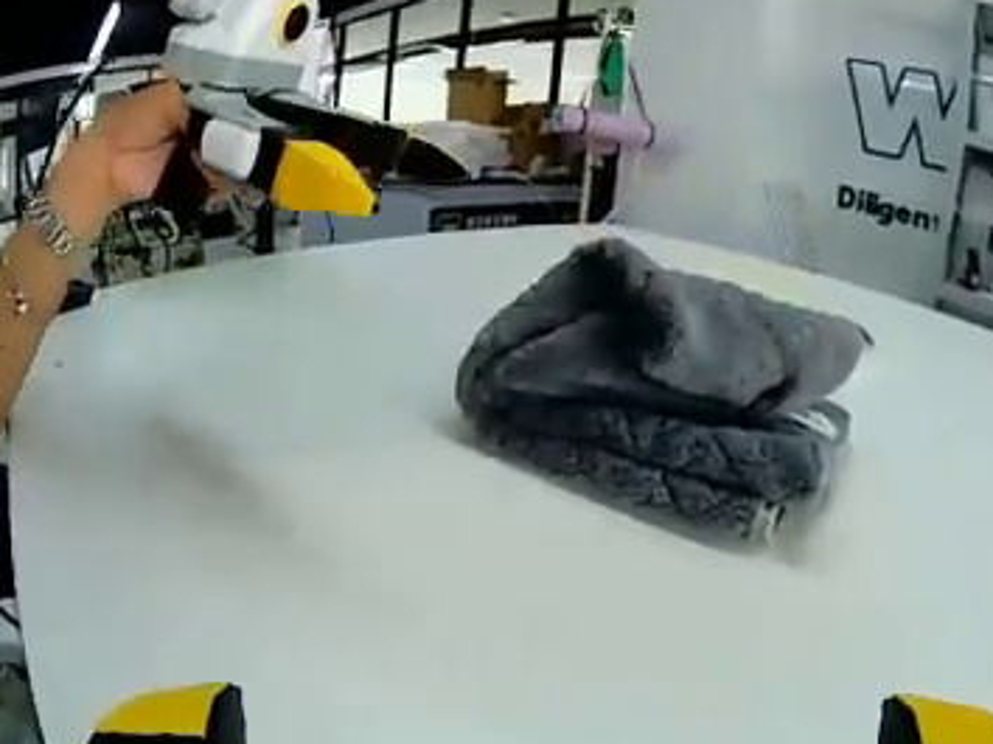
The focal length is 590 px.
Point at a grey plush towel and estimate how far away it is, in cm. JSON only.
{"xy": [702, 394], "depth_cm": 26.1}
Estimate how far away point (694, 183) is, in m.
2.692
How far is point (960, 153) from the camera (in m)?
1.542
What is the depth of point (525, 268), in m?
0.766
